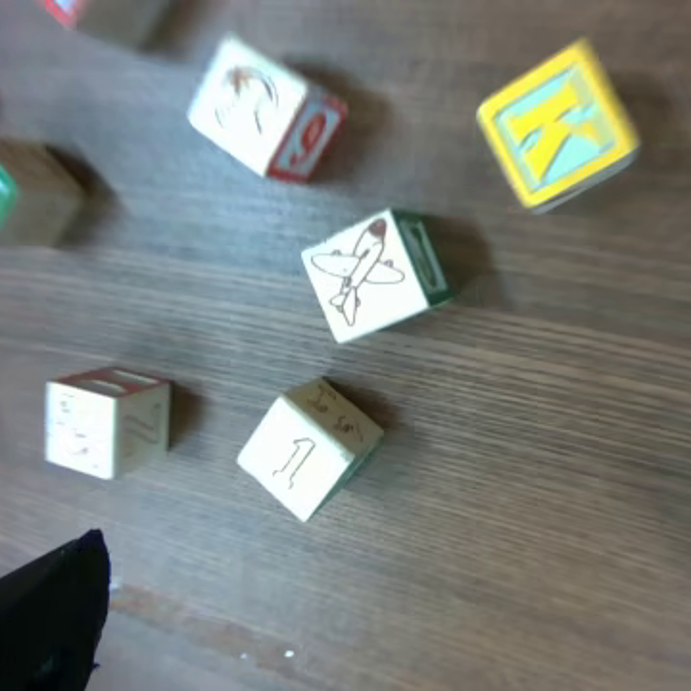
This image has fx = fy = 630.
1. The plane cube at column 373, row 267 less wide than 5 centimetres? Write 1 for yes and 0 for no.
1
